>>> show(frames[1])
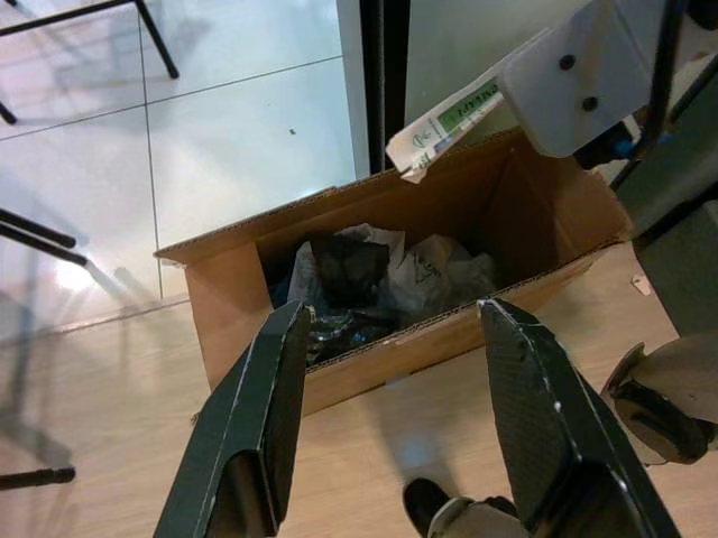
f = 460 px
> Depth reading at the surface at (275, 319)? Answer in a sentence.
The distance between the lens and the surface at (275, 319) is 3.7 in.
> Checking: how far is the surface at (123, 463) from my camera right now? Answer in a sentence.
The distance from the camera to the surface at (123, 463) is 29.1 in.
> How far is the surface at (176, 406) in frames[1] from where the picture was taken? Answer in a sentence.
The camera sees the surface at (176, 406) in frames[1] at a depth of 30.2 in.
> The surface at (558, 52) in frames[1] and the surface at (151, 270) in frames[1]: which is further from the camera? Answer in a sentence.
Measured from the camera, the farther of the surface at (558, 52) in frames[1] and the surface at (151, 270) in frames[1] is the surface at (151, 270) in frames[1].
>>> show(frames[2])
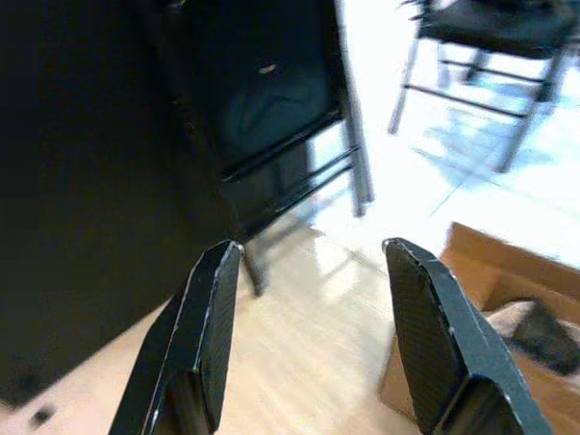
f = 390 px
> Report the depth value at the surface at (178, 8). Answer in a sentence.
From the lens, the surface at (178, 8) is about 24.3 in away.
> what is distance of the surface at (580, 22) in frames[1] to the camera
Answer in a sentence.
Measured from the camera, the surface at (580, 22) in frames[1] is 6.5 in away.
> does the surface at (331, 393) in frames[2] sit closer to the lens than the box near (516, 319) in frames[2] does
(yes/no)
No.
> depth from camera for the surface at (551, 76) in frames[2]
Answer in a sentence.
The image puts the surface at (551, 76) in frames[2] at a depth of 45.0 in.
